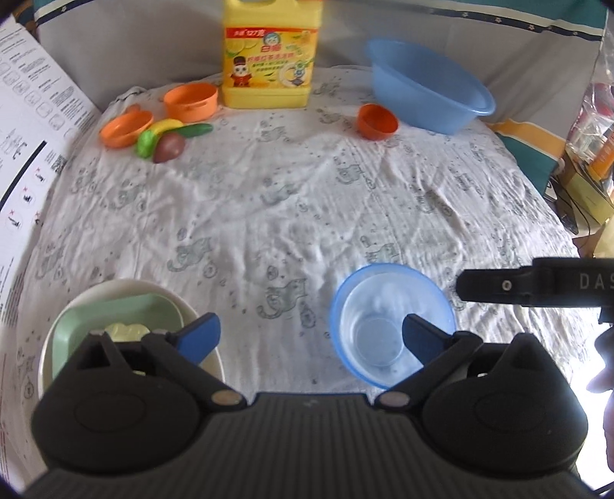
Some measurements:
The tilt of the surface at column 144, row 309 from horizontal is 21°.
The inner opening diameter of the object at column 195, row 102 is 0.087 m.
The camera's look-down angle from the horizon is 55°.
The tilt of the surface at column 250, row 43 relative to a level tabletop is 88°.
